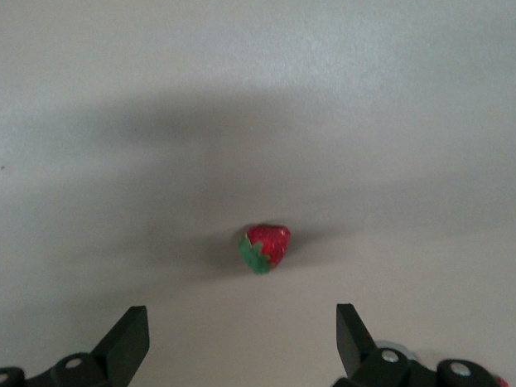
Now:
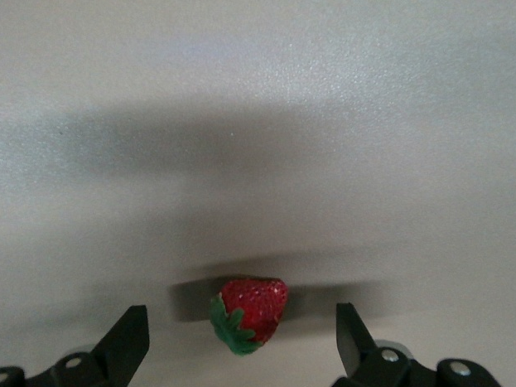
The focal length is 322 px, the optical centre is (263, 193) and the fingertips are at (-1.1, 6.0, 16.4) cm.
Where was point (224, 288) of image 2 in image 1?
[248, 231]
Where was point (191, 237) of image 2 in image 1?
[213, 190]
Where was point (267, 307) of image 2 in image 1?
[277, 242]
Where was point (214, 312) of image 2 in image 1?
[240, 245]
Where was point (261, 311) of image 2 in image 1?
[273, 244]
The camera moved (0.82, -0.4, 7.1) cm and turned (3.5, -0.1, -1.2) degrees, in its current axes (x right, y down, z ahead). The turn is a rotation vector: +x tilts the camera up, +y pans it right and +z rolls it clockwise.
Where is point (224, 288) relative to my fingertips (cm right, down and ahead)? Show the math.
In image 1: (248, 231)
Lens distortion: small
Corrected for the turn = (248, 231) rotated by (-3.5, 0.1, 1.2) degrees = (247, 251)
Parallax in y = 251 - 288 = -37 px
Pixels from centre = 251 - 193 = 58 px
Depth = (focal length * move down - pixels from centre * move ahead) / parallax = (322 * (-0.4) - 58 * 7.1) / (-37) = (-128.8 - 411.8) / (-37) = -540.6 / (-37) = 14.6 cm
Right of the camera = (x - centre x) * depth / focal length = (224 - 263) * 14.6 / 322 = -1.8 cm
Down from the camera = (y - centre y) * depth / focal length = (288 - 193) * 14.6 / 322 = 4.3 cm
From the fingertips = (right, down, depth) - fingertips = (-1.8, 4.3, 14.6) - (-1.1, 6.0, 16.4) = (-0.7, -1.7, -1.8) cm
Is that point where the fingertips would close? no
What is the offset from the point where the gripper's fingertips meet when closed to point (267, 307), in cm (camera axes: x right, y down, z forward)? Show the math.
In image 1: (277, 242)
Lens distortion: small
Corrected for the turn = (277, 242) rotated by (-3.5, 0.1, 1.2) degrees = (276, 263)
Parallax in y = 263 - 307 = -44 px
Pixels from centre = 263 - 193 = 70 px
Depth = (focal length * move down - pixels from centre * move ahead) / parallax = (322 * (-0.4) - 70 * 7.1) / (-44) = (-128.8 - 497) / (-44) = -625.8 / (-44) = 14.2 cm
Right of the camera = (x - centre x) * depth / focal length = (267 - 263) * 14.2 / 322 = 0.2 cm
Down from the camera = (y - centre y) * depth / focal length = (307 - 193) * 14.2 / 322 = 5.0 cm
From the fingertips = (right, down, depth) - fingertips = (0.2, 5.0, 14.2) - (-1.1, 6.0, 16.4) = (1.3, -1.0, -2.2) cm
Is that point where the fingertips would close? maybe
